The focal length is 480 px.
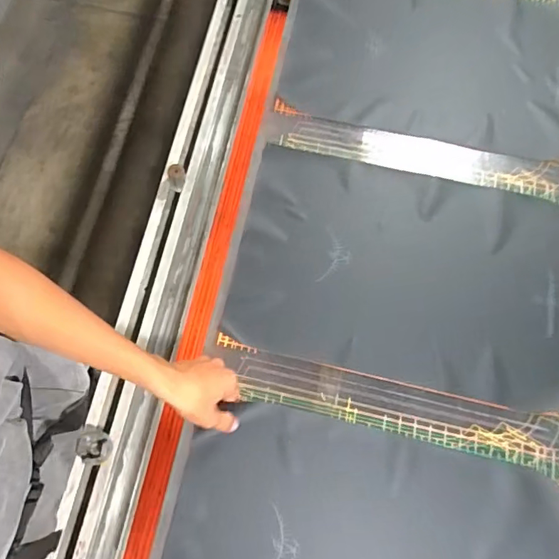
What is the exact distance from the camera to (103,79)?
5.228ft

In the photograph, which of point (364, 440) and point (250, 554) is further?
point (364, 440)

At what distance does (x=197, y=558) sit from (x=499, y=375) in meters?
0.465

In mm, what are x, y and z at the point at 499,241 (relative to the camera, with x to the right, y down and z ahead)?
(325, -57, 762)

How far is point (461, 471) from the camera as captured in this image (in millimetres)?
641

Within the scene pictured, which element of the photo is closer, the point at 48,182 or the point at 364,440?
the point at 364,440

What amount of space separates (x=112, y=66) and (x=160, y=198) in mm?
1178

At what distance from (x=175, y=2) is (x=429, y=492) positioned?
5.857 feet

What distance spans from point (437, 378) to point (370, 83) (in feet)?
1.594

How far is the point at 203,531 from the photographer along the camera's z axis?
58.9 centimetres

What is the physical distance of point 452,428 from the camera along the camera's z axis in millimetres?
658

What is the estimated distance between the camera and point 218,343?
657mm

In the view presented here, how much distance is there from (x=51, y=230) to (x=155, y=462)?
873mm

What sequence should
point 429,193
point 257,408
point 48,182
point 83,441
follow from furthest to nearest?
point 48,182
point 429,193
point 257,408
point 83,441

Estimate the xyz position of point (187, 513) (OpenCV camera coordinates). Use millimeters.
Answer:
(-117, 293, 592)

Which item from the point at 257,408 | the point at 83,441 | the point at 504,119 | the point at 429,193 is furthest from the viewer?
the point at 504,119

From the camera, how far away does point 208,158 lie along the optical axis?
29.52 inches

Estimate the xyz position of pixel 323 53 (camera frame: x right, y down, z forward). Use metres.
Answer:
(0.070, -0.380, 0.821)

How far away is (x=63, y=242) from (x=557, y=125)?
125.0cm

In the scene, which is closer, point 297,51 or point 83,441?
point 83,441

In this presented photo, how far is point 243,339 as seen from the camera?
0.664 meters

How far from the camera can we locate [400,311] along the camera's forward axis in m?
0.704

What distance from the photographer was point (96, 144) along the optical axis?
148.3cm
